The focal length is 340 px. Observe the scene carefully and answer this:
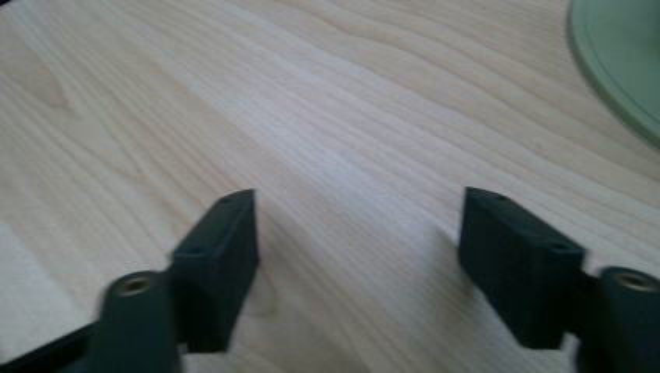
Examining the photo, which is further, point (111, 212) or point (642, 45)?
point (642, 45)

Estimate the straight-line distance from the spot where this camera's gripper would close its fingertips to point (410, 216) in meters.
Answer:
0.02

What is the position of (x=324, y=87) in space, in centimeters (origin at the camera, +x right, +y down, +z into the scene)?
(-0.2, -4.1, 13.9)

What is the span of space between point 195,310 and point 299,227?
0.05 m

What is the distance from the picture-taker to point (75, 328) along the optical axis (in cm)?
9.7

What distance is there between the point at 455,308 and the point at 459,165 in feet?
0.16

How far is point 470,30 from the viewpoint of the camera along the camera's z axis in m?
0.15

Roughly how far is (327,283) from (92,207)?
84 mm

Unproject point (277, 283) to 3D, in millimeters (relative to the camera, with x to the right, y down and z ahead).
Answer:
(-16, 30, 103)

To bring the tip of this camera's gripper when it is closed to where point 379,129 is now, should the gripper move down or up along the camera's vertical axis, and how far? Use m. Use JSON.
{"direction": "up", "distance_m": 0.028}

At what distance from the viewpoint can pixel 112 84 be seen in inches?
5.53

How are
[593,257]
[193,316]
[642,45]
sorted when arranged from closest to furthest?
[193,316], [593,257], [642,45]

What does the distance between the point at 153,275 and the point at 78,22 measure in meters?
0.16

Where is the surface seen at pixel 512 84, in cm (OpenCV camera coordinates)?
(7.6, -4.2, 14.0)

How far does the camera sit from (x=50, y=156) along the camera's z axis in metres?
0.12

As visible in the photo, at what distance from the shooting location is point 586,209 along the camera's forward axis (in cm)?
11.4

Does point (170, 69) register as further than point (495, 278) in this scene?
Yes

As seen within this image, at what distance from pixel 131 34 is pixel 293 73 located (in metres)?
0.08

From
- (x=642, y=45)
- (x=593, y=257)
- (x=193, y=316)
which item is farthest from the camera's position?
(x=642, y=45)

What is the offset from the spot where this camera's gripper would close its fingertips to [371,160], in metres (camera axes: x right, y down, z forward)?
(0.006, -0.016, 0.010)

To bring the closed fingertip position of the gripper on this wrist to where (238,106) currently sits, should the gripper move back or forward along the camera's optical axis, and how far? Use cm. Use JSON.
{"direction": "forward", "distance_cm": 2.2}

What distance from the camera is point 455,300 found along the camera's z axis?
3.94 inches

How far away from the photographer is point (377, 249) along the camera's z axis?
10.7 cm

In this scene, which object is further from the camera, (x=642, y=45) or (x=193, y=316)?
(x=642, y=45)

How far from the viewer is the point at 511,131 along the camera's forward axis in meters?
0.13

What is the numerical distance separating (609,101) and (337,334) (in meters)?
0.14

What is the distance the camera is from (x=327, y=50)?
0.15m
